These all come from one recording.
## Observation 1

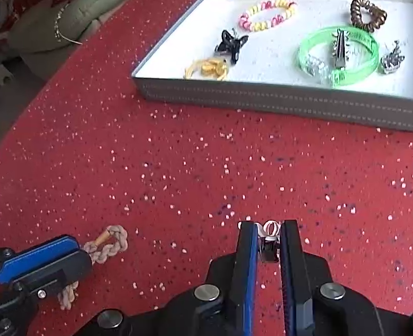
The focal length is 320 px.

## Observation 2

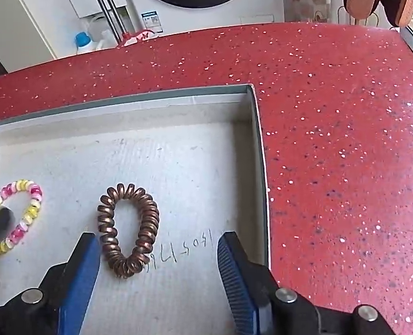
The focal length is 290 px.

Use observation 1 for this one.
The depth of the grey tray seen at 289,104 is 238mm.
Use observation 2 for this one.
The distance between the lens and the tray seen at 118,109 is 218mm.
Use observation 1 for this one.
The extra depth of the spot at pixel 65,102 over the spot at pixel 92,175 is 123mm.
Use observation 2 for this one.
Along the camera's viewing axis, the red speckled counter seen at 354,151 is 194mm out.
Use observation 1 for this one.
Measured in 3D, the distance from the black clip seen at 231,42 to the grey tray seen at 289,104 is 114mm.
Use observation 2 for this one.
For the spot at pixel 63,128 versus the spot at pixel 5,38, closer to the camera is the spot at pixel 63,128.
